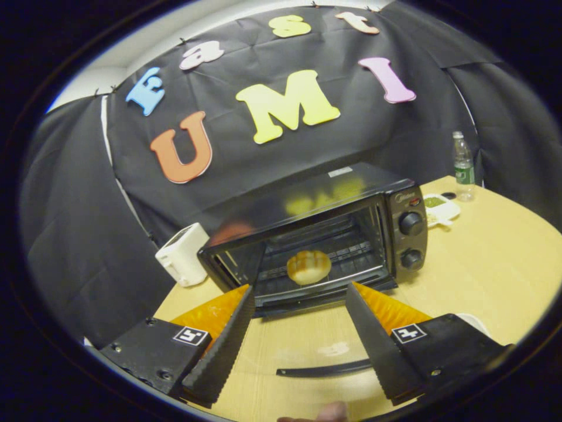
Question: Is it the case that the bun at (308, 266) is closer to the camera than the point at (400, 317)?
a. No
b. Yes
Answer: a. No

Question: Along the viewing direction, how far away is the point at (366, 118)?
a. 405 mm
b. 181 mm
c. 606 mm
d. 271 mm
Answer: c. 606 mm

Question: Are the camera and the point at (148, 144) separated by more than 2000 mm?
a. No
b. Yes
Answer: a. No

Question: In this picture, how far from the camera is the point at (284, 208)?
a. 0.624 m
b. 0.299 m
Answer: b. 0.299 m

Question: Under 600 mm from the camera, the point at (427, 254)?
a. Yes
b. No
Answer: a. Yes

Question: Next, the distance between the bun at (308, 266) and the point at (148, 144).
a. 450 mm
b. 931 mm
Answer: b. 931 mm

